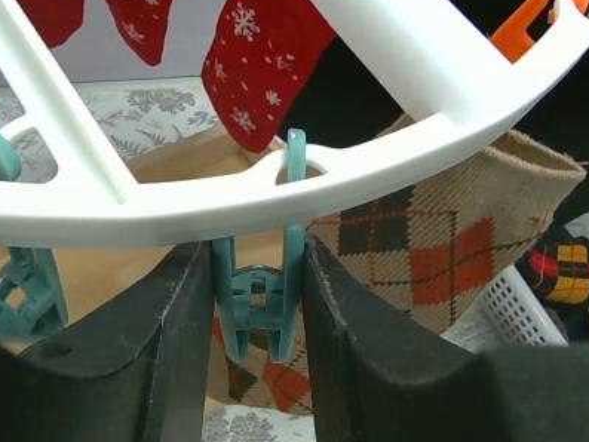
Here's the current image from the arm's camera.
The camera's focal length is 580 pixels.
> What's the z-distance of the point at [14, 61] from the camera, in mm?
107 mm
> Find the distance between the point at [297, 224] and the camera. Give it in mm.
119 mm
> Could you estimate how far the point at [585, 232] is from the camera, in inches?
28.8 in
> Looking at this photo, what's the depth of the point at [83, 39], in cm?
62.9 cm
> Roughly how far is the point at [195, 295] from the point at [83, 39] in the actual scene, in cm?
60.5 cm
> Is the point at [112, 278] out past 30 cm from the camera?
Yes
